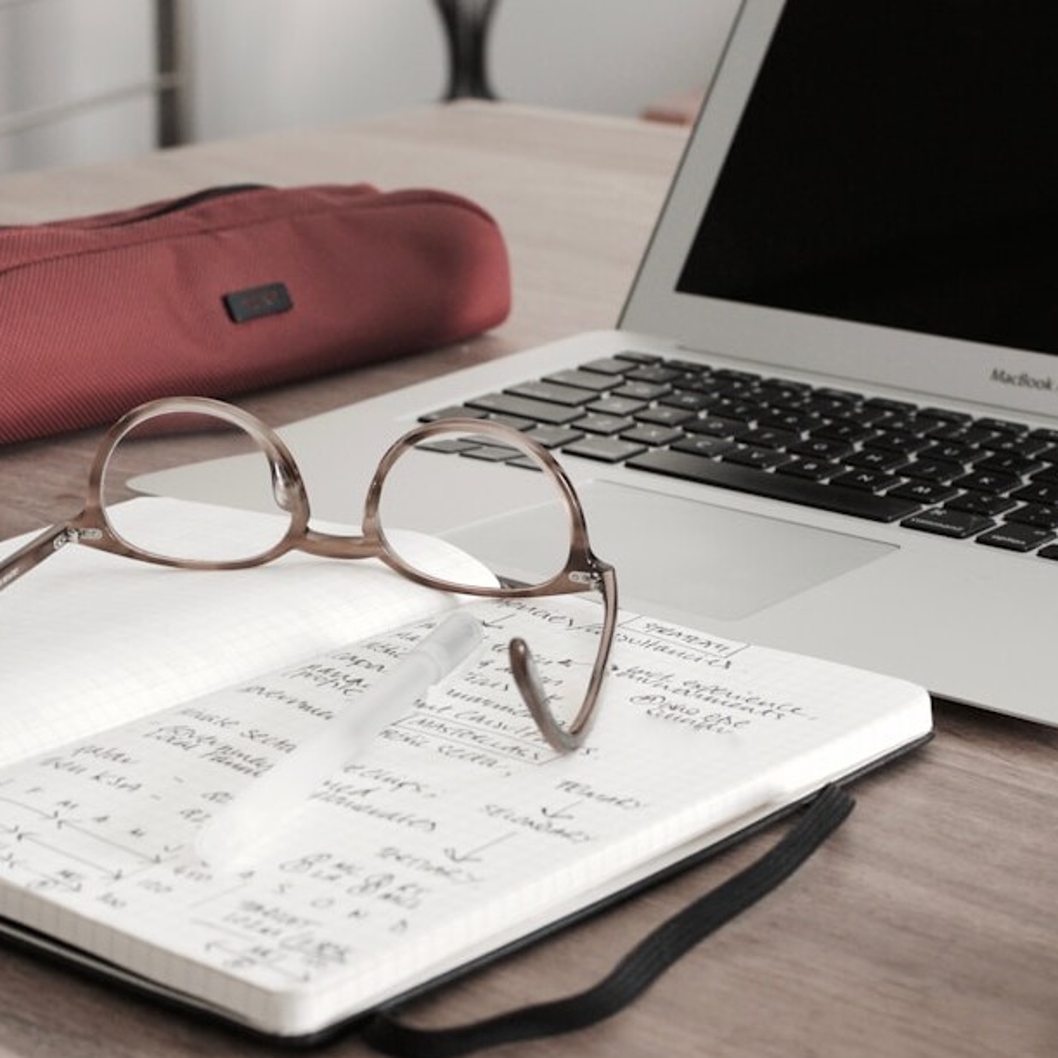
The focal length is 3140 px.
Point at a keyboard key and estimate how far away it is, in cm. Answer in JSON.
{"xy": [776, 485], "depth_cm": 81.3}
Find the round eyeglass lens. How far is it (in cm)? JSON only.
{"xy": [477, 509], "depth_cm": 81.0}
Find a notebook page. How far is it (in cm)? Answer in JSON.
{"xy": [388, 814], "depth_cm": 60.8}
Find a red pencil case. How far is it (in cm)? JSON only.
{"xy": [135, 307], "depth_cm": 89.7}
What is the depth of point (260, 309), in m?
0.931
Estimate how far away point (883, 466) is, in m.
0.824
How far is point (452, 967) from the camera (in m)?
0.577
